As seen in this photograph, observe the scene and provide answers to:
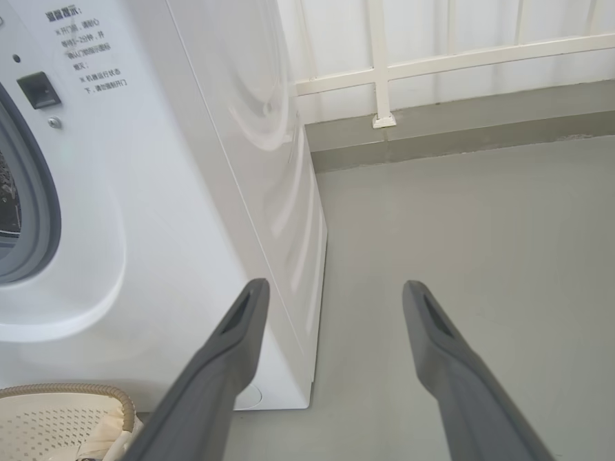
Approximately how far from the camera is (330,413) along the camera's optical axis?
44.0 centimetres

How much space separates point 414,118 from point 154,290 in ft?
2.938

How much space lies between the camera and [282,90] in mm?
466

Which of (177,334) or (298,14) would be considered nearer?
(177,334)

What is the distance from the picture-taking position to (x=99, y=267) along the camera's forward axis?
32.3 centimetres

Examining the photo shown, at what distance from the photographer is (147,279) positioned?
30.3cm

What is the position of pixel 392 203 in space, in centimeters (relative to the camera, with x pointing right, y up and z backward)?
(20.3, 6.4, -79.0)

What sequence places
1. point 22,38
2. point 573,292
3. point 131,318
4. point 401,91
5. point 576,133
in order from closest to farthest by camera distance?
1. point 22,38
2. point 131,318
3. point 573,292
4. point 576,133
5. point 401,91

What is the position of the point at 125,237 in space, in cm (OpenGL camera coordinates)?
(-14.6, -0.6, -27.6)

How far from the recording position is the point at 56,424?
46.3 cm

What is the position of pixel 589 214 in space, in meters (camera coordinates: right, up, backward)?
(0.544, 0.031, -0.609)

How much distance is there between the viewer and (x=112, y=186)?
0.250 metres

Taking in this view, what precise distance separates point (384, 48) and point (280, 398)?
826mm

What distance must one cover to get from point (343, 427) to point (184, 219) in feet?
1.103

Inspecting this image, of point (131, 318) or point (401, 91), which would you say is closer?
point (131, 318)

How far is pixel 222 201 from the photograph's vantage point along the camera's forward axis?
264 mm

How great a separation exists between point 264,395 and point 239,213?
0.252m

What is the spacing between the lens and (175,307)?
32.2 cm

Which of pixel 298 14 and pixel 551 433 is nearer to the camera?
pixel 551 433

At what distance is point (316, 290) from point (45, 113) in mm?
416

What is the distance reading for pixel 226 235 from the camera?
10.49 inches

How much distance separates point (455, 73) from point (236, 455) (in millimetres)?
1048

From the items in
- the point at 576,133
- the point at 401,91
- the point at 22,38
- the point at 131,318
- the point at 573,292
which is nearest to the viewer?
the point at 22,38
